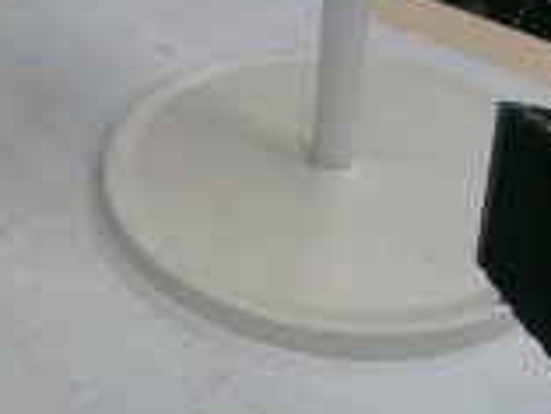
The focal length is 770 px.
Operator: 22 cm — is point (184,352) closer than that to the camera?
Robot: Nope
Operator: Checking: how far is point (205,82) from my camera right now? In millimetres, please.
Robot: 399 mm
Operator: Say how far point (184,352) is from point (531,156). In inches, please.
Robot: 7.6 in
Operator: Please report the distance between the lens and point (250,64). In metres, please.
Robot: 0.416 m
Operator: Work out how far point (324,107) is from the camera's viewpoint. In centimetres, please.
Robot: 33.2 cm
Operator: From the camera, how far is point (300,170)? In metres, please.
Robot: 0.343 m
